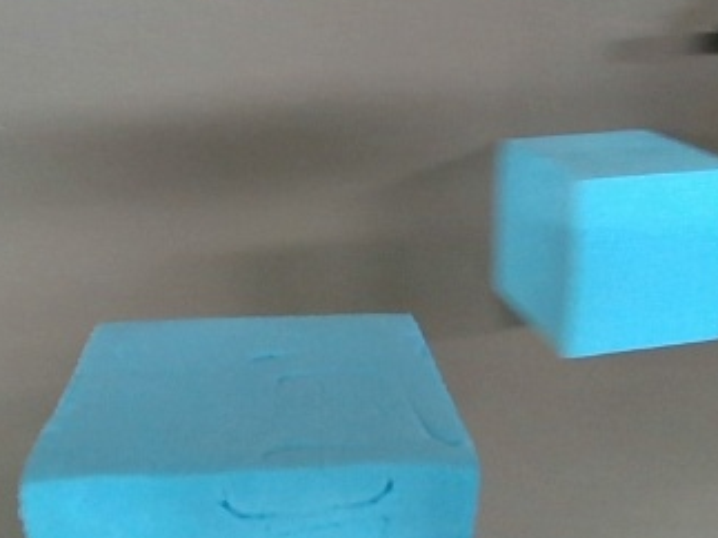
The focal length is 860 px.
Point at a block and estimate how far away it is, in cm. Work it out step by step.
Pixel: (250, 492)
Edge pixels: (25, 532), (472, 532)
Size in pixels = 472 - 25 = 447 px
Physical size ~ 6.1 cm
Distance = focal length * physical size / size in pixels = 860 * 6.1 / 447 = 11.7 cm
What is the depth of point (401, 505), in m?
0.118
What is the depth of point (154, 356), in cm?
15.7
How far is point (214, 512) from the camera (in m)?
0.118
